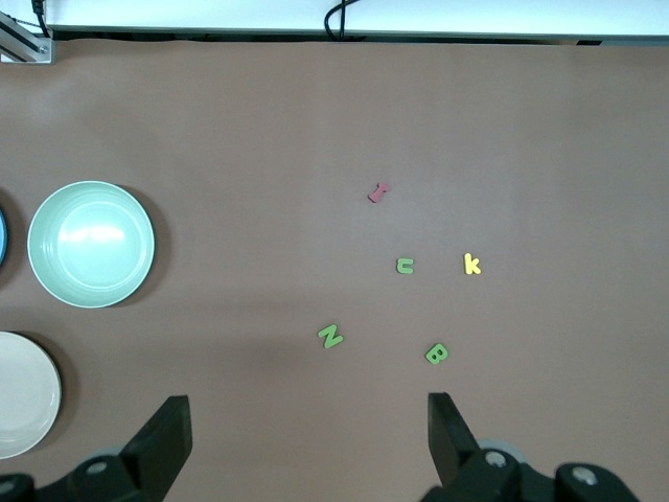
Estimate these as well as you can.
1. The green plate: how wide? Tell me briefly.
Just about 19.7 centimeters.
